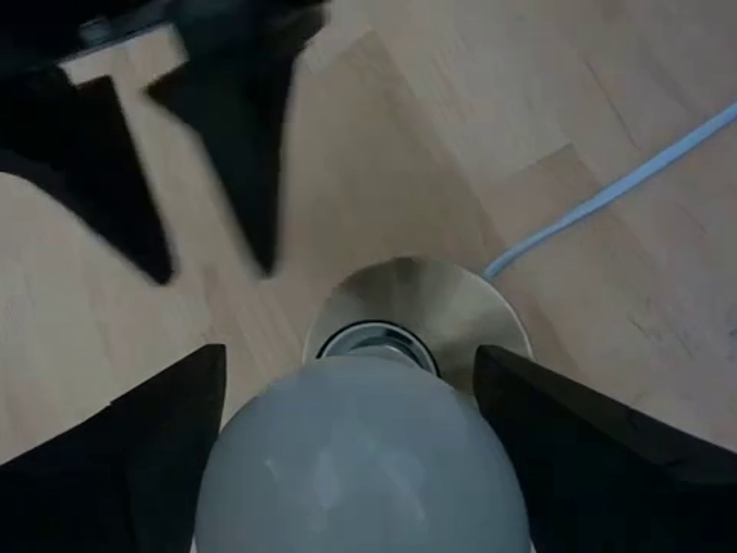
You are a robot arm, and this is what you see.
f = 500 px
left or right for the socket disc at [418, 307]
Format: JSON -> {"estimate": "right"}
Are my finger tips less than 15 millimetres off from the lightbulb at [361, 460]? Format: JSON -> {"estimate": false}
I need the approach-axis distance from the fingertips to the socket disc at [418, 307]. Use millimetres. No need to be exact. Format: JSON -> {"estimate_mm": 111}
